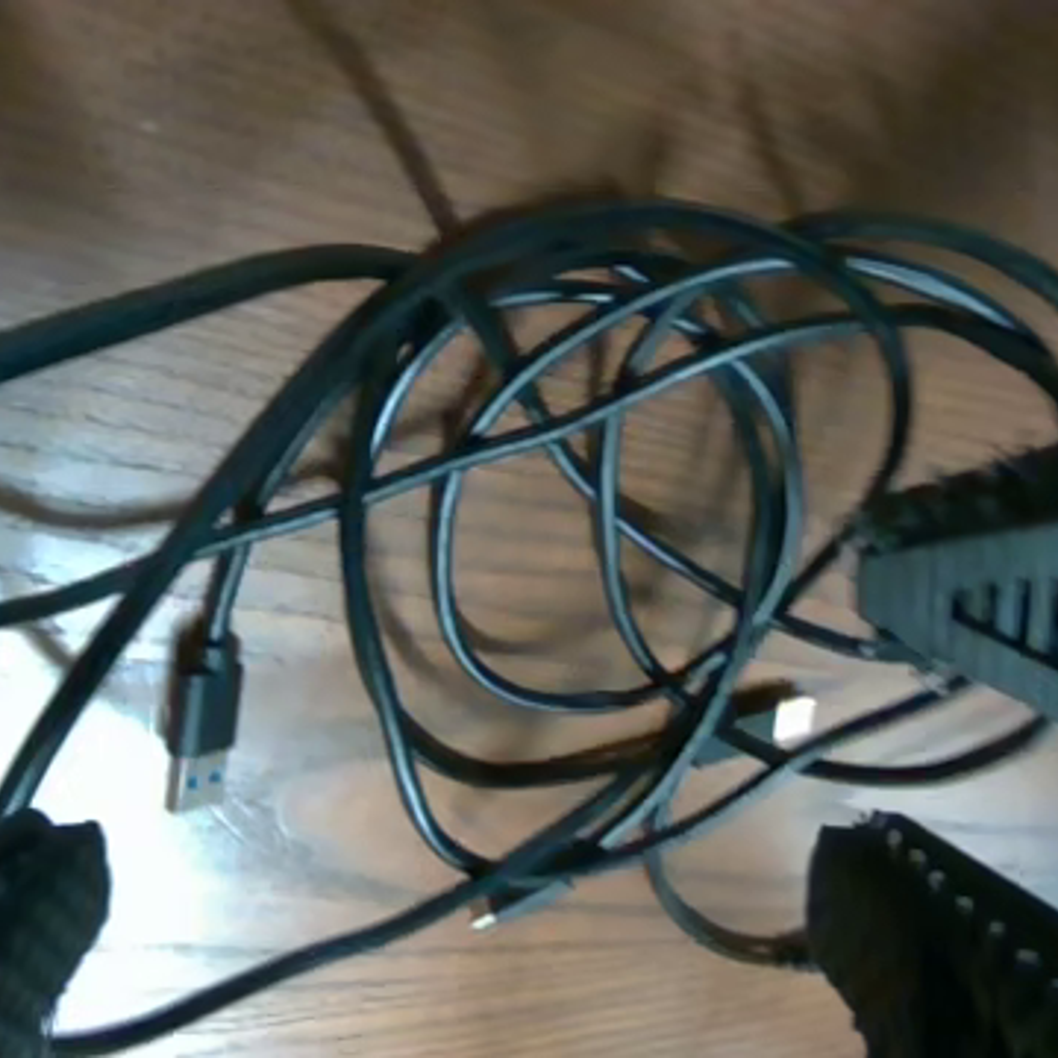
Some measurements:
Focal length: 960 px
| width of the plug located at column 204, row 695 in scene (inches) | 0.6 |
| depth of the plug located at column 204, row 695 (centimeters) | 19.4 |
